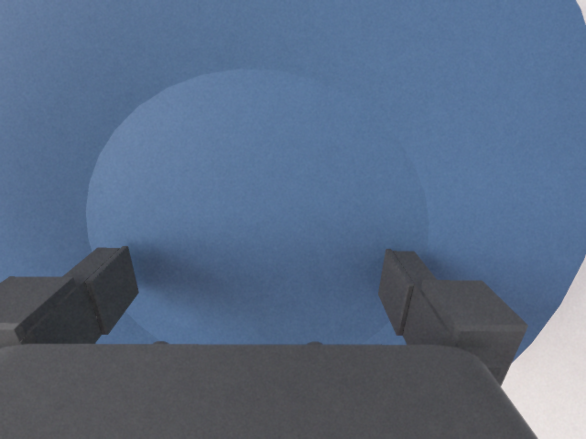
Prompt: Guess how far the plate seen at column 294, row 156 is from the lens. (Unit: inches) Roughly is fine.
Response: Somewhere near 4 inches.

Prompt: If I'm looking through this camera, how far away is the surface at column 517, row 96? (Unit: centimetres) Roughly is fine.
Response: About 8 centimetres from the camera.

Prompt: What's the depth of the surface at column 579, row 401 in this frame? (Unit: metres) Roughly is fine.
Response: 0.16 metres.

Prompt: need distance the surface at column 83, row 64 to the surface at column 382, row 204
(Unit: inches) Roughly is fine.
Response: Close to 4 inches.

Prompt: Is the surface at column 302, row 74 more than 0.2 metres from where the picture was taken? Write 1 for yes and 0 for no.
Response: 0

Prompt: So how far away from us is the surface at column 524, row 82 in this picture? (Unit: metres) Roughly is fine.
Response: I'd estimate 0.08 metres.

